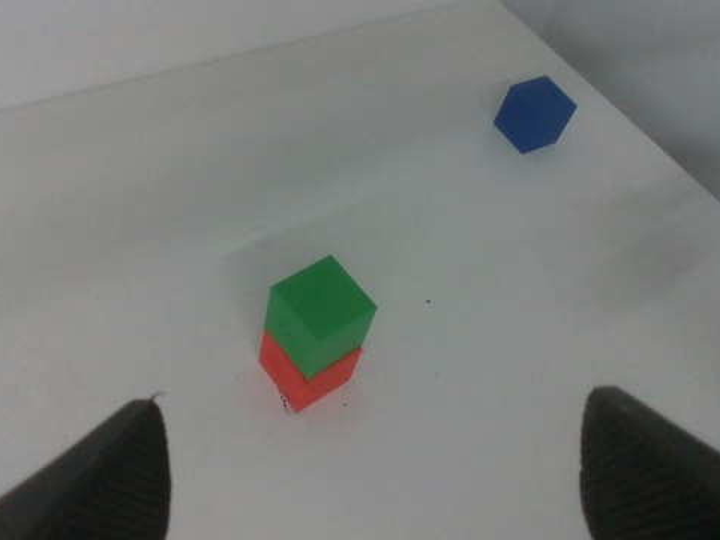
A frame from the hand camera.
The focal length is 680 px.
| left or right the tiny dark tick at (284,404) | left |
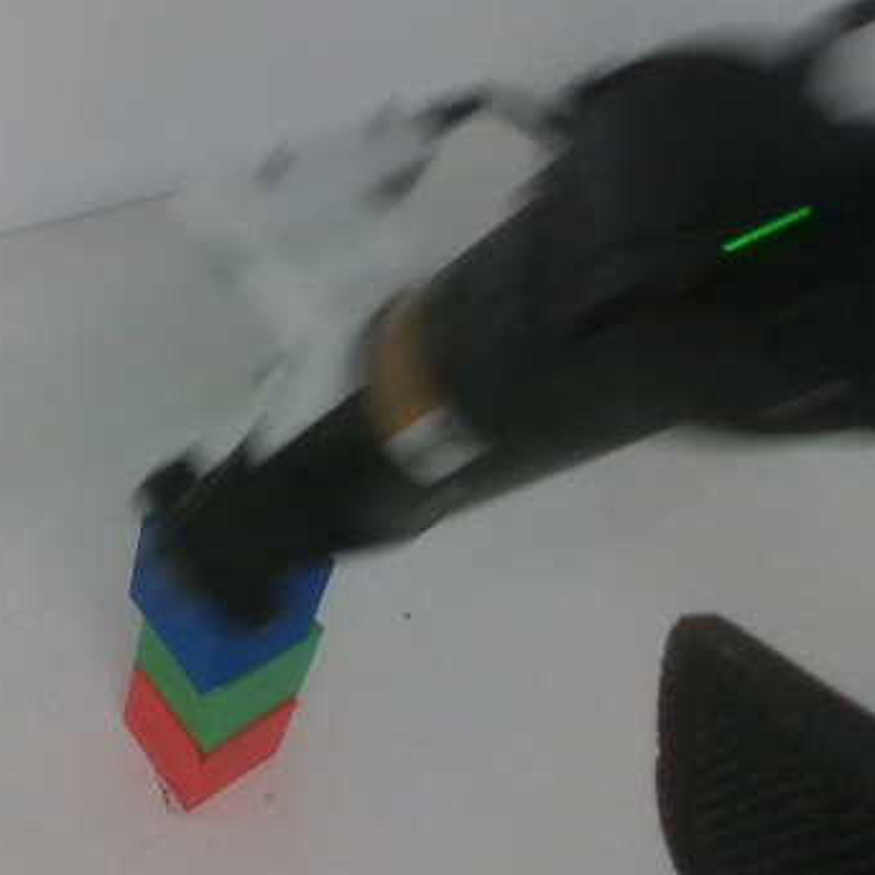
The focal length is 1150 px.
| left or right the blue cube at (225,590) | left |
